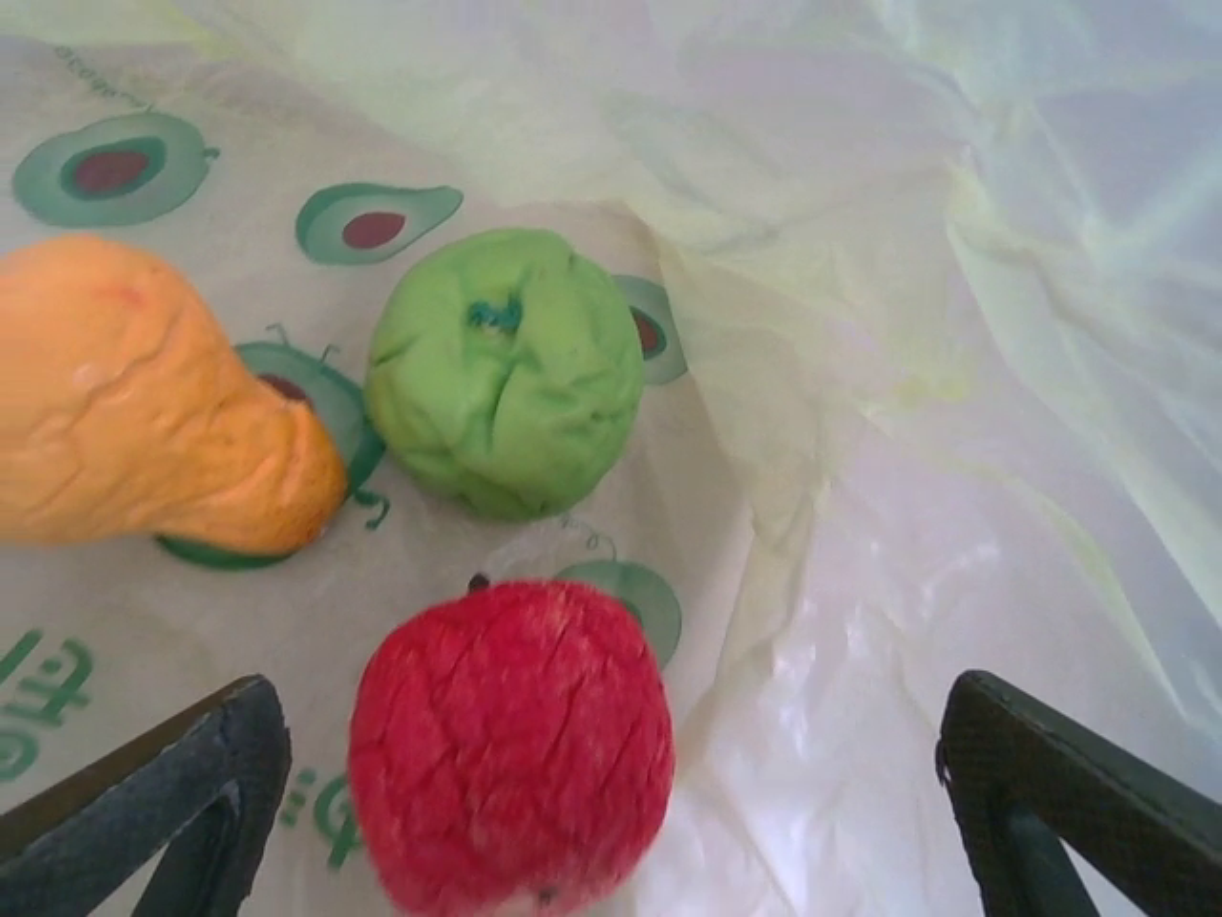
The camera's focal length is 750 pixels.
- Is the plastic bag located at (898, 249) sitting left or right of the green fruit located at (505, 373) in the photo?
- right
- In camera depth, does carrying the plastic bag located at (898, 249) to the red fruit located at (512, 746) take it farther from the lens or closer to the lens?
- closer
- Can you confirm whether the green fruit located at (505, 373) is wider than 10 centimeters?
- no
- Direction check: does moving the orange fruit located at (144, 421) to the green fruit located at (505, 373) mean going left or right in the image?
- right
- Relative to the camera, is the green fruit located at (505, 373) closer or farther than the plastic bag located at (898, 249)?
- closer
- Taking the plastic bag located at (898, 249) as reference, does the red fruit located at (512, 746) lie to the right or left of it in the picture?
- left
